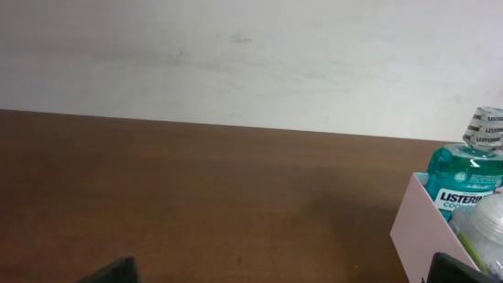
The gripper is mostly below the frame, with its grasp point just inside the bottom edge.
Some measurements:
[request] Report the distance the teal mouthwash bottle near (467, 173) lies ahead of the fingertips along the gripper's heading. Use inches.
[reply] Approximately 7.0 in.
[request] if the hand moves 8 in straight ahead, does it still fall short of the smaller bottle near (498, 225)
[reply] no
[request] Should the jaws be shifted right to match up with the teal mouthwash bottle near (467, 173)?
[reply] yes
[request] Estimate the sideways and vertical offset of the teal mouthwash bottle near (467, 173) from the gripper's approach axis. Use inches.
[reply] To line the gripper up with the teal mouthwash bottle near (467, 173) in its own frame, it should move 6.8 in right and 2.3 in down.
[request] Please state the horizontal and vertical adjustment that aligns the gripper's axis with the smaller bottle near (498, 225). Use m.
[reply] To center the smaller bottle near (498, 225) on the tool axis, the gripper moves 0.154 m right and 0.061 m down.
